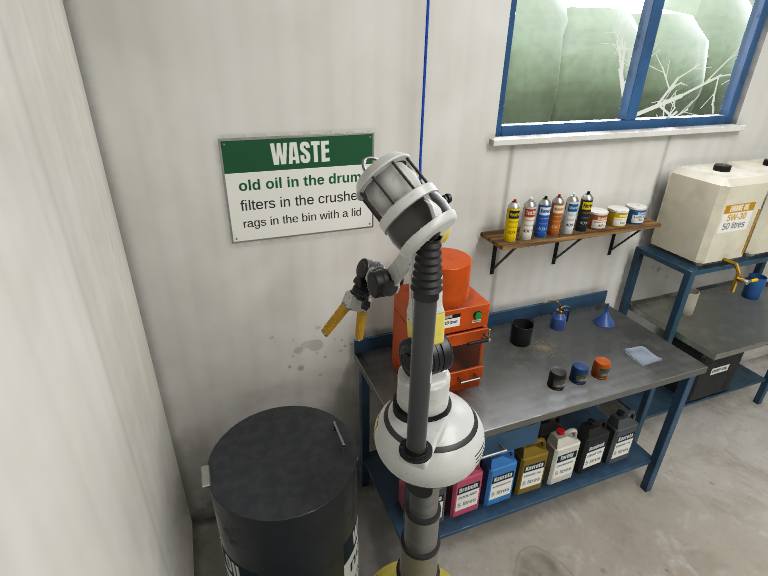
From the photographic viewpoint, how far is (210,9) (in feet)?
5.248

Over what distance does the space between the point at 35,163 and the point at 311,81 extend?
1.084 metres

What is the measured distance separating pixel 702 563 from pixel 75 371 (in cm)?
289.7

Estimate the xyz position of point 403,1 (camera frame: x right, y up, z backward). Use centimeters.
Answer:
(7.3, 107.7, -180.6)

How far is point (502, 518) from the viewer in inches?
102.62

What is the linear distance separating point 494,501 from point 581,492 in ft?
2.282

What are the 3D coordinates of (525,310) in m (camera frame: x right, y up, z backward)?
(0.796, -0.126, -2.701)

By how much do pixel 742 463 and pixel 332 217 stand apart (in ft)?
9.709

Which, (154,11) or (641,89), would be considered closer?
(154,11)

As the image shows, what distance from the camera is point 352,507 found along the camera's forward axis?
1.851m

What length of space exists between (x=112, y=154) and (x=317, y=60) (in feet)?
2.641

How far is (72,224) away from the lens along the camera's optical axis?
3.825ft

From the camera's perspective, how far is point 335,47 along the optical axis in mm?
1790

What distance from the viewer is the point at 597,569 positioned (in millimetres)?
2363

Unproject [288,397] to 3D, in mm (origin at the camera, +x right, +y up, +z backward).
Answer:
(-481, -551, -2420)

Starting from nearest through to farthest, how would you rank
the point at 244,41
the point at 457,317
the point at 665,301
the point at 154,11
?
the point at 154,11
the point at 244,41
the point at 457,317
the point at 665,301

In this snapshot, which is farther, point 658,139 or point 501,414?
point 658,139

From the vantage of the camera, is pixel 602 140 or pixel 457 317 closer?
pixel 457 317

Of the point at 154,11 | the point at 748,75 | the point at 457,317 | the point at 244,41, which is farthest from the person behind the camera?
the point at 748,75

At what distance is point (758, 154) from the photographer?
291.0 cm

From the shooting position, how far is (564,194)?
8.190 ft

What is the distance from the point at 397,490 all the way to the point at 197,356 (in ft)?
3.994

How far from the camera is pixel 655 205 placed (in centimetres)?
277.8
